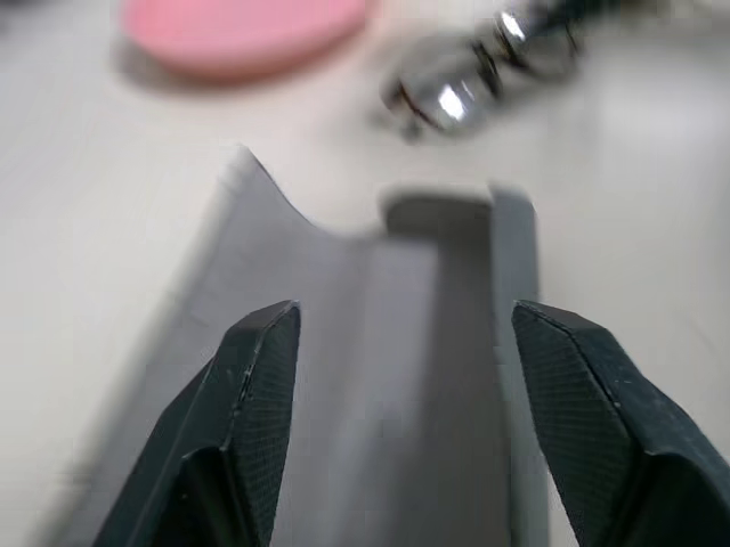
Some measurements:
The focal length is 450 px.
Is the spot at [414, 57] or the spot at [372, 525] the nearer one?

The spot at [372, 525].

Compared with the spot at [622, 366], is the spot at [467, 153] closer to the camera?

Nope

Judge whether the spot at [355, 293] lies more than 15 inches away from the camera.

Nope

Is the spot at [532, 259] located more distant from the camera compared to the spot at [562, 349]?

Yep

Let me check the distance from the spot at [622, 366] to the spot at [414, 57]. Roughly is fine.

It comes to 10 inches.

